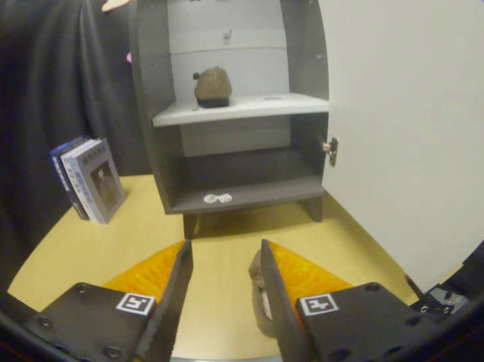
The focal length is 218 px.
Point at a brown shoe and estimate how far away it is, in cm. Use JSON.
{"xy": [211, 88], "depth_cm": 37.9}
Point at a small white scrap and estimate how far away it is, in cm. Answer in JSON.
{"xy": [214, 198], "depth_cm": 43.1}
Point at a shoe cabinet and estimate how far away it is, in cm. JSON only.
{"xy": [149, 62], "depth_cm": 35.4}
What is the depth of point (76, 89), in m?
0.669
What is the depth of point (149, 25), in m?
0.341
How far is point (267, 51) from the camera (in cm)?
58.0
